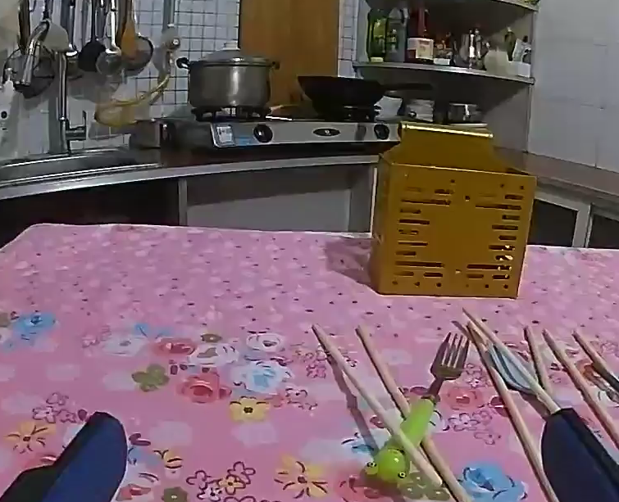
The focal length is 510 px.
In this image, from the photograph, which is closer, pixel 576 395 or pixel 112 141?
pixel 576 395

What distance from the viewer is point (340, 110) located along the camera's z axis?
1620 mm

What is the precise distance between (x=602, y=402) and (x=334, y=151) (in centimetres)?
119.9

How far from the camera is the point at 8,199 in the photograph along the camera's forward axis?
1.006 m

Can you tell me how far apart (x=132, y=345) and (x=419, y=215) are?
283 mm

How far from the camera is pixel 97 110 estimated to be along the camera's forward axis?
146.7 cm

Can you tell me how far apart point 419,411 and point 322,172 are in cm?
121.9

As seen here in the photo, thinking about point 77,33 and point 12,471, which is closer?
point 12,471

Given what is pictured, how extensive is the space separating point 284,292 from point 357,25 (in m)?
1.818

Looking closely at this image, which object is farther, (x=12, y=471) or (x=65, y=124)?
(x=65, y=124)

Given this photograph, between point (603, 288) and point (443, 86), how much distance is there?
179.5 centimetres

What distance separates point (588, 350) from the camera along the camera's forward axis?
0.382 m

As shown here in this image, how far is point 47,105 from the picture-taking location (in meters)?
1.400

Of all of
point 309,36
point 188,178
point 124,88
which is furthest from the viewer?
point 309,36

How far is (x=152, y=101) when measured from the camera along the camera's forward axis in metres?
1.597

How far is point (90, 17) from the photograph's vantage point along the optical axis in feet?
4.479

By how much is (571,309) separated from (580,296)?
0.136ft

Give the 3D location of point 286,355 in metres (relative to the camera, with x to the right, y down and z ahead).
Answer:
(-0.017, 0.077, 0.368)

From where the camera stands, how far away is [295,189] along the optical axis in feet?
4.689

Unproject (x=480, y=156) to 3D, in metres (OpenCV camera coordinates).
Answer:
(0.187, -0.106, 0.532)

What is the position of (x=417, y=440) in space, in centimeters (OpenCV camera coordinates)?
(6.0, 10.6, 26.4)

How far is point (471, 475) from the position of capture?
25.0 centimetres

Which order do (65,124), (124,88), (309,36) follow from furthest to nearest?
1. (309,36)
2. (124,88)
3. (65,124)
